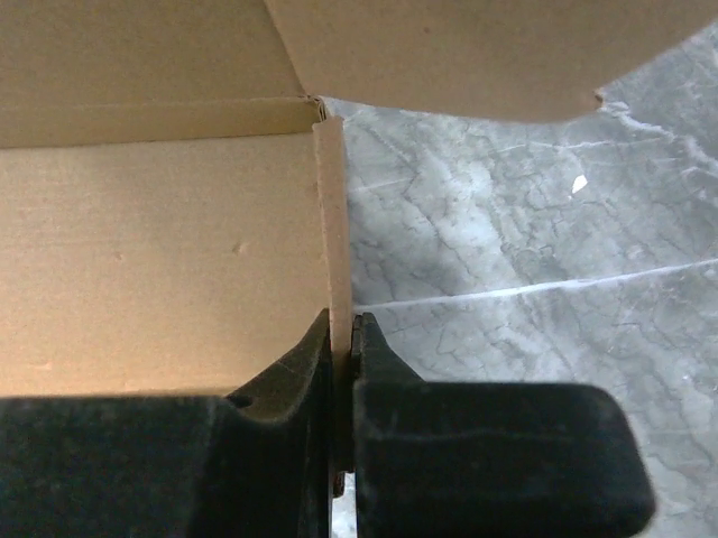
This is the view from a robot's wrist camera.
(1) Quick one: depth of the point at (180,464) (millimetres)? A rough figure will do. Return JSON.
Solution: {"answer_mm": 30}
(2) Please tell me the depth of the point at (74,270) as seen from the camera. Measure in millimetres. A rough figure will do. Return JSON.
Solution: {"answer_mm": 152}
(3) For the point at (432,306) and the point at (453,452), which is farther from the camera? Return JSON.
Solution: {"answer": "point at (432,306)"}
